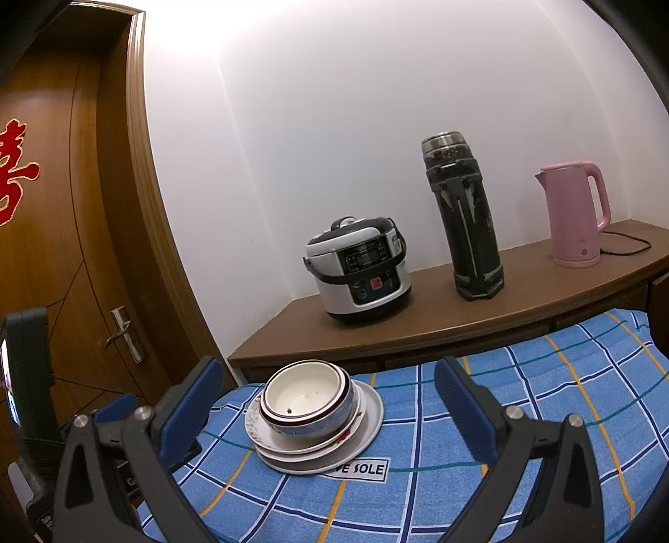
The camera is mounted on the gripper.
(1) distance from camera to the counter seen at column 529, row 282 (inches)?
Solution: 16.4 in
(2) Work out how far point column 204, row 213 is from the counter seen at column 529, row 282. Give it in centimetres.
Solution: 80.6 cm
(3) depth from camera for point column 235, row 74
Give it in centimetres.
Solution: 73.0 cm
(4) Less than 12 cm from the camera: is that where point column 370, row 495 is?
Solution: no
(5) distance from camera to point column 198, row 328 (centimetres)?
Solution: 52.6 cm
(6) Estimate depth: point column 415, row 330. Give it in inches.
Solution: 17.3 in
